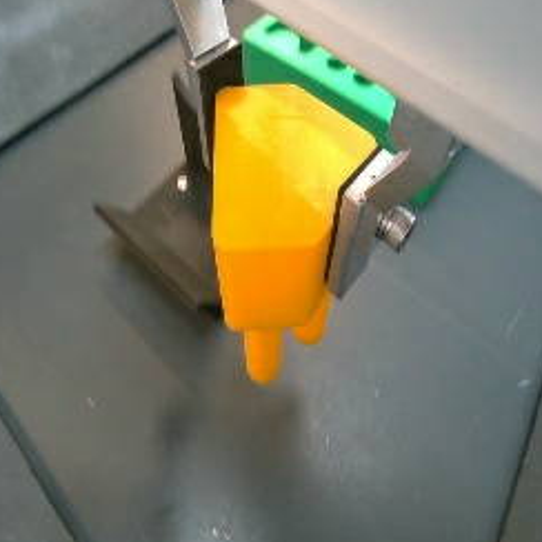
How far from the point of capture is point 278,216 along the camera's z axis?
0.116m

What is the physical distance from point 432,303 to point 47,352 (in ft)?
0.989

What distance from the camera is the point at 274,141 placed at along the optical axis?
132 mm

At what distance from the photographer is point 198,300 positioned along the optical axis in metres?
0.237

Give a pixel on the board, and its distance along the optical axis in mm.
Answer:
[320,78], 334 mm

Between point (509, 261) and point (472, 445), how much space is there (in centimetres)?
13.6

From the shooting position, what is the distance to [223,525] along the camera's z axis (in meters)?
0.208

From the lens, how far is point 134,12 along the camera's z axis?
0.443 meters

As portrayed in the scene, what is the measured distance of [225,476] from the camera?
0.723 feet

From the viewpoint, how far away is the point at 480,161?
356mm

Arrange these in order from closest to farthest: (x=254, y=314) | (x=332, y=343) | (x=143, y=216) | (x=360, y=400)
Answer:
(x=254, y=314)
(x=360, y=400)
(x=332, y=343)
(x=143, y=216)

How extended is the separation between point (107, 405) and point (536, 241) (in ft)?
1.206

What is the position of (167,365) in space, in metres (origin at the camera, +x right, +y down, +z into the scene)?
(-0.076, 0.052, 0.254)

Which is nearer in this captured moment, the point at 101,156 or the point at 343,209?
the point at 343,209

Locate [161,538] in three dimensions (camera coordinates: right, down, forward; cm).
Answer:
(-6.6, 12.1, 20.4)

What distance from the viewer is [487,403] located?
243mm

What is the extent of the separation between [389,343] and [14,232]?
337mm

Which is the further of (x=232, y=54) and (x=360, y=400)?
(x=360, y=400)
